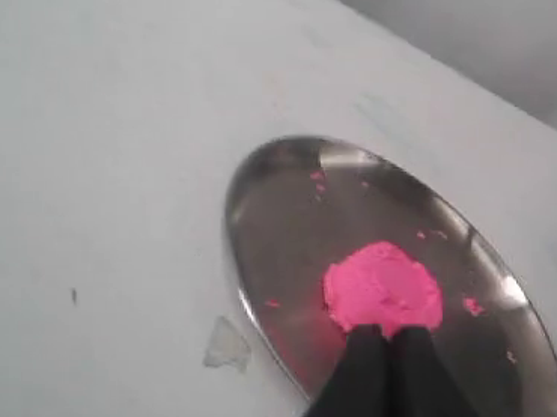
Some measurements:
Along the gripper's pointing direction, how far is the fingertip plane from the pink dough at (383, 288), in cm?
25.3
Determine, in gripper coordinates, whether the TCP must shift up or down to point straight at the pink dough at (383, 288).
down
